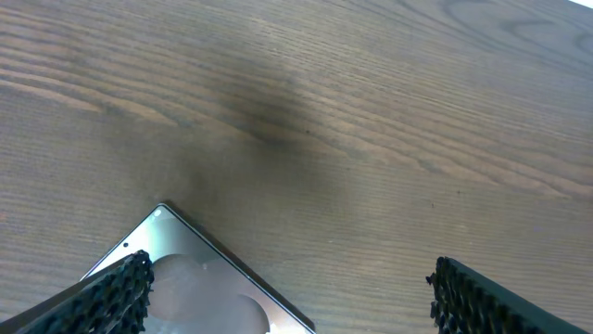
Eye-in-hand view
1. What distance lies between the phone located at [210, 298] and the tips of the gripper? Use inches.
6.4
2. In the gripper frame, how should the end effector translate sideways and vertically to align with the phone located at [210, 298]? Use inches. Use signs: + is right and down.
[-2.6, 4.6]
